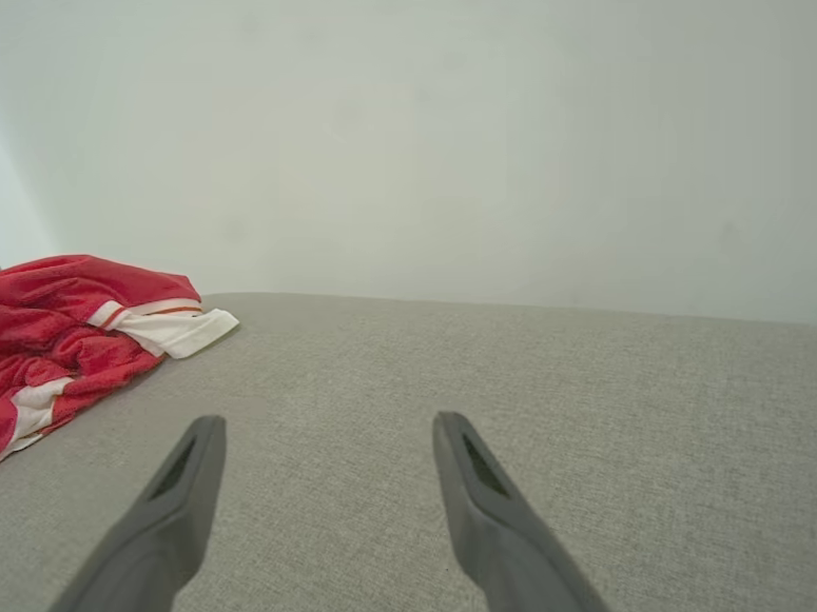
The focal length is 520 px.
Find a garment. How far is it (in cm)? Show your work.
Location: (20, 355)
Edges: (1, 270), (82, 412)
Size in the image = √((82 − 1)² + (412 − 270)²) = 163 px
Physical size ≈ 11.4 cm
Depth = focal length × physical size ÷ size in the image = 520 × 11.4 ÷ 163 = 36.4 cm
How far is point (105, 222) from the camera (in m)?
0.929
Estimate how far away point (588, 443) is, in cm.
23.5
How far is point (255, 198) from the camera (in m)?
0.701
